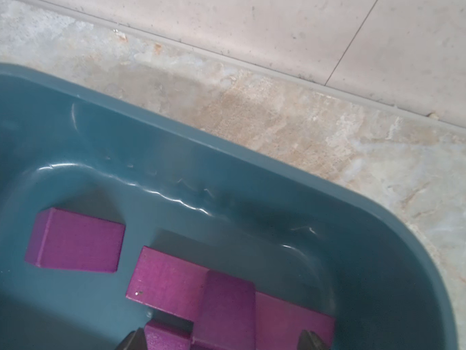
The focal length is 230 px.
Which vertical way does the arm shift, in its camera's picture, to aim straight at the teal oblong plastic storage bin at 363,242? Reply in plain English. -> It has to go up to point at the teal oblong plastic storage bin at 363,242.
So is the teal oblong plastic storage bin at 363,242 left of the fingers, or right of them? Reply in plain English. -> Confirmed: right.
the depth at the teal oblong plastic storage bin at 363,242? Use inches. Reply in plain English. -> Maybe 4.4 inches.
